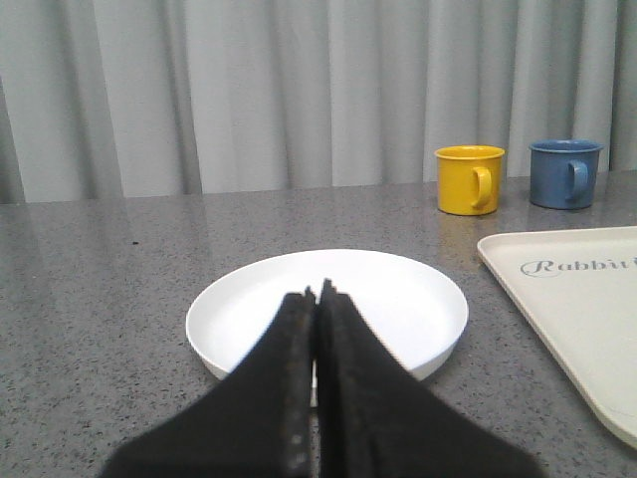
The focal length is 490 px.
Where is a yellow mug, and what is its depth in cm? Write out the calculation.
Location: (468, 168)
Edges: (438, 180), (499, 180)
Apparent size = 499 - 438 = 61 px
Physical size ≈ 6.5 cm
Depth = focal length * physical size / apparent size = 490 * 6.5 / 61 = 52.2 cm
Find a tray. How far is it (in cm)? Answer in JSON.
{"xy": [569, 279], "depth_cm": 37.7}
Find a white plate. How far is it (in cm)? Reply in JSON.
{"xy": [412, 306], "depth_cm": 35.4}
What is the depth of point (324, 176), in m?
0.733
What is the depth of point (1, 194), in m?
0.749
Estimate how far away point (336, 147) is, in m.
0.713
